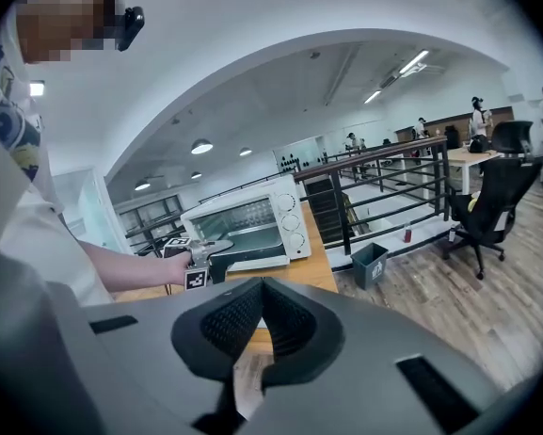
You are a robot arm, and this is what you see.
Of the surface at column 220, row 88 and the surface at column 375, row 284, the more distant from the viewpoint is the surface at column 220, row 88.
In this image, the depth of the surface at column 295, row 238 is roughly 43.8 centimeters.
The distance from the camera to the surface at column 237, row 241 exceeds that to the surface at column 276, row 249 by 11.9 centimeters.
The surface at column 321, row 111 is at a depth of 427.9 centimeters.
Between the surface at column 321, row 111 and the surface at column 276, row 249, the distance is 580.5 centimeters.
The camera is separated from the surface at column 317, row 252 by 49.8 centimeters.
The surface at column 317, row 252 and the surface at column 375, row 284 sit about 99.4 centimeters from each other.
